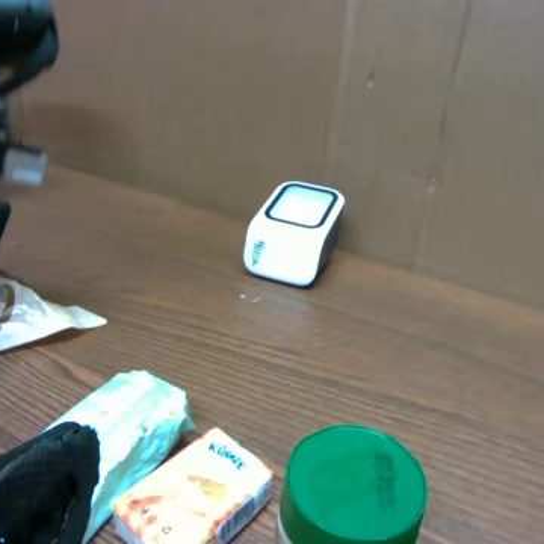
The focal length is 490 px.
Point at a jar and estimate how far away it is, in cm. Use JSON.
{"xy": [354, 491], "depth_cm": 21.4}
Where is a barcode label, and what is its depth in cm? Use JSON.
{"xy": [242, 516], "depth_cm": 27.4}
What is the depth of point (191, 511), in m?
0.260
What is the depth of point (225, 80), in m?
0.686
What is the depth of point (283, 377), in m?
0.412
